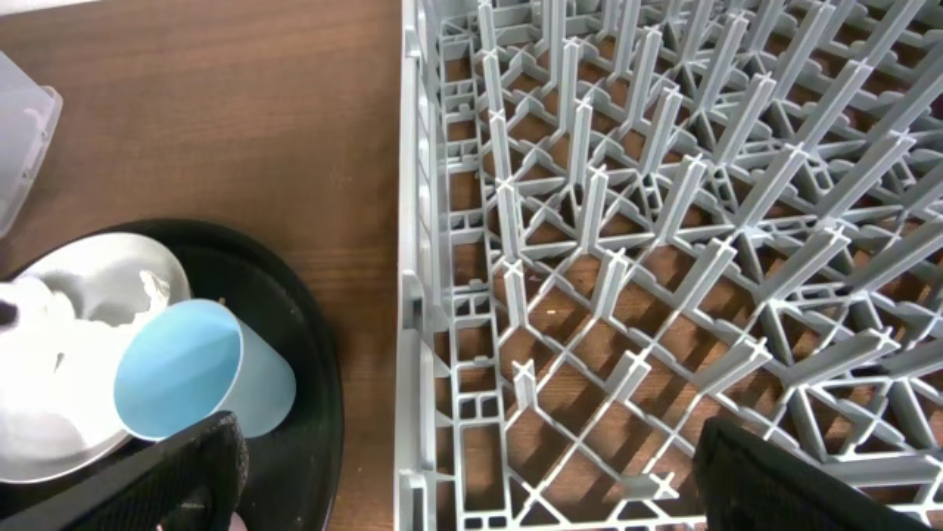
(1) Along the approach vector, what's the offset from the TCP to the blue cup? Measure in cm. Tell me briefly.
Solution: 17.8 centimetres or so.
(2) What advance is still needed to bring the fingertips level with the shallow black tray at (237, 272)? Measure in cm. Tell me briefly.
Solution: 27.2 centimetres from the fingertips.
(3) Estimate the left/right move needed to align the gripper with the shallow black tray. Measure in cm. Tell me briefly.
Solution: Just about 18.6 centimetres to the left.
(4) How far across, left or right, is the blue cup from the jaws? Measure in cm. Tell me briefly.
Solution: From here, 17.3 centimetres to the left.
